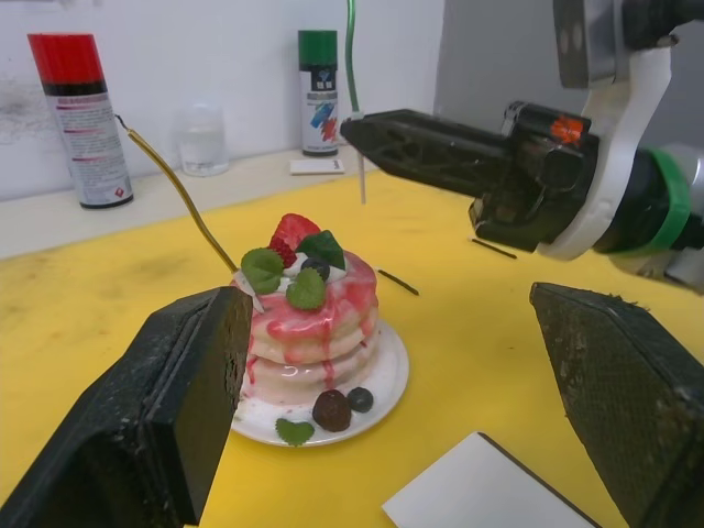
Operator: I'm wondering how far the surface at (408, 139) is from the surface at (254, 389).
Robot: about 15.3 cm
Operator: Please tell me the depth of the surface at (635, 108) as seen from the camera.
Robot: about 16.1 cm
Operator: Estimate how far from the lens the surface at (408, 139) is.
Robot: about 18.7 cm
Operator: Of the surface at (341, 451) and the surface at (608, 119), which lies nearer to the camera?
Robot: the surface at (608, 119)
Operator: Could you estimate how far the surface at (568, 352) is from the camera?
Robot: about 8.7 cm
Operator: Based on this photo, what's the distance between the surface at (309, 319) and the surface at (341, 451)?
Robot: about 7.4 cm
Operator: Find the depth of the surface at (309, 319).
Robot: about 21.5 cm
